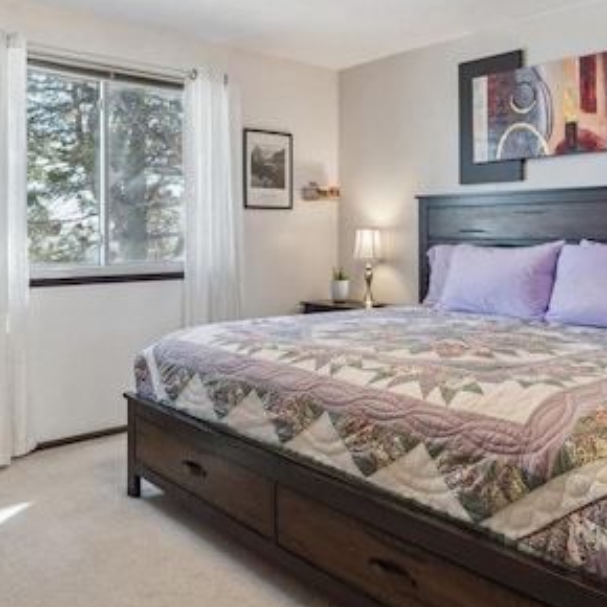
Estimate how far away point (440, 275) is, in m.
3.929
